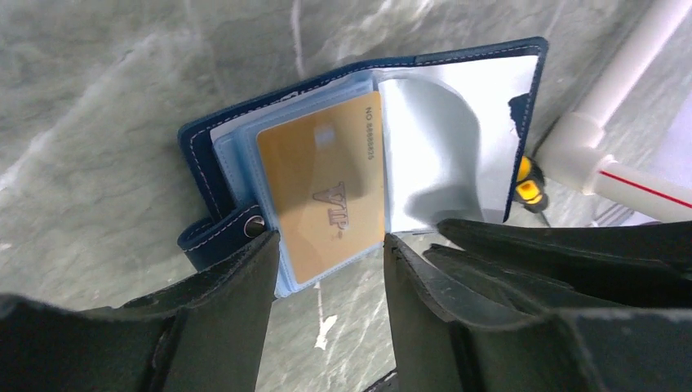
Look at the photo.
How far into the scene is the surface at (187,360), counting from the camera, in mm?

65

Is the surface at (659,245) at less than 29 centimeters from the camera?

Yes.

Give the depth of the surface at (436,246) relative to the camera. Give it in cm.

18.0

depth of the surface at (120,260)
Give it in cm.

13.0

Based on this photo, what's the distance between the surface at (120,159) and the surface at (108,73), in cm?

2.7

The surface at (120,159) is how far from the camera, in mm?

113

